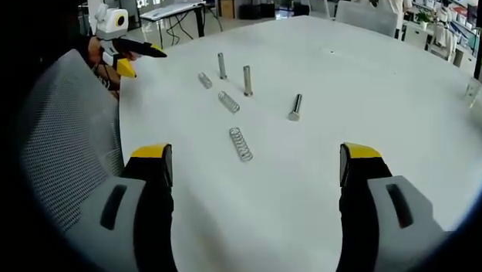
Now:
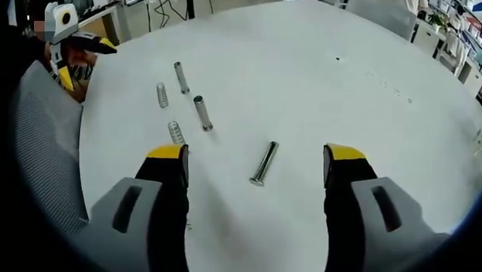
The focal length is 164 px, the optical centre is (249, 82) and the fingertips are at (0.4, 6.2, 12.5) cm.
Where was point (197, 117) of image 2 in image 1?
[238, 90]
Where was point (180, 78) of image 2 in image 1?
[220, 66]
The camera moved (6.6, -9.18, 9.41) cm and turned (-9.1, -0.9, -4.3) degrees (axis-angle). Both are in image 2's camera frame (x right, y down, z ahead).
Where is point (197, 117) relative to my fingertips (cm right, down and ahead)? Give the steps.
Same point in image 1: (238, 90)
Lens distortion: small
With the camera's turn undone = (238, 90) rotated by (9.1, 0.9, 4.3) degrees = (241, 63)
Disparity in y = 63 - 117 = -54 px
Pixels from centre = 63 - 82 = -19 px
Depth = (focal length · move down - pixels from centre · move ahead) / disparity = (164 · (-9.18) - (-19) · 9.41) / (-54) = (-1505.52 - (-178.79)) / (-54) = -1326.73 / (-54) = 24.6 cm
Right of the camera ≈ -8.2 cm
Down from the camera ≈ 5.4 cm
Offset = (right, down, depth) - fingertips = (-8.2, 5.4, 24.6) - (0.4, 6.2, 12.5) = (-8.6, -0.8, 12.1) cm
Is that point where the fingertips would close? no
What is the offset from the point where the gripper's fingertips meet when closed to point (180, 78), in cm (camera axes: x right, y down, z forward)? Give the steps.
Same point in image 1: (220, 66)
Lens distortion: too large to triangulate
Estimated depth ≈ 25.4 cm
Right of the camera ≈ -11.4 cm
Down from the camera ≈ -0.7 cm
Offset = (right, down, depth) - fingertips = (-11.4, -0.7, 25.4) - (0.4, 6.2, 12.5) = (-11.8, -6.9, 12.9) cm
Is that point where the fingertips would close? no
